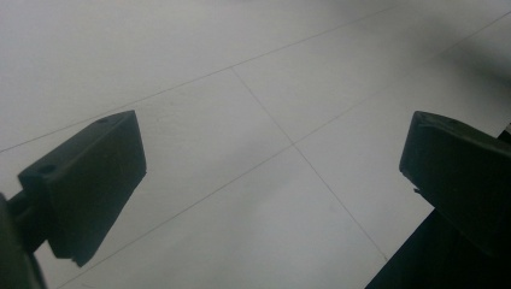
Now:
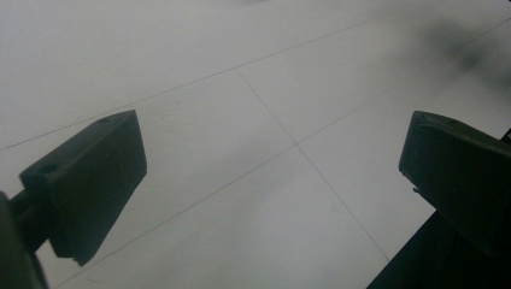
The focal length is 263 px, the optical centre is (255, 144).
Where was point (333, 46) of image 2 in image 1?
[330, 44]
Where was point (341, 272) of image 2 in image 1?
[339, 273]
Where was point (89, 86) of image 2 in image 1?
[83, 88]
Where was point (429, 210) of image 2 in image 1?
[428, 209]
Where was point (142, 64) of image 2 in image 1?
[137, 65]
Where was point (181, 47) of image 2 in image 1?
[176, 47]
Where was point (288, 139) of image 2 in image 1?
[285, 138]
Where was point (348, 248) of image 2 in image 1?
[346, 248]
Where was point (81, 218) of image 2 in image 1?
on the gripper
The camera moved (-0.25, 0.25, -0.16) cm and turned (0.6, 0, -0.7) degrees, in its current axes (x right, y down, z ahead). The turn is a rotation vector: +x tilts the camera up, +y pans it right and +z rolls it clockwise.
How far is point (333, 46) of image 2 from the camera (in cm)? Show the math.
Match in image 1: (330, 44)
Lens distortion: small
Corrected for the turn = (330, 44) rotated by (-0.6, 0, 0.7) degrees = (331, 48)
Disparity in x = 331 - 333 = -2 px, too small to triangulate
Depth by eye ≈ 29.2 cm
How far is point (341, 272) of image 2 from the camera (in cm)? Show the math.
Match in image 1: (339, 273)
Lens distortion: small
Corrected for the turn = (339, 273) rotated by (-0.6, 0, 0.7) degrees = (338, 277)
Disparity in y = 277 - 272 = 5 px, too small to triangulate
Depth by eye ≈ 17.5 cm
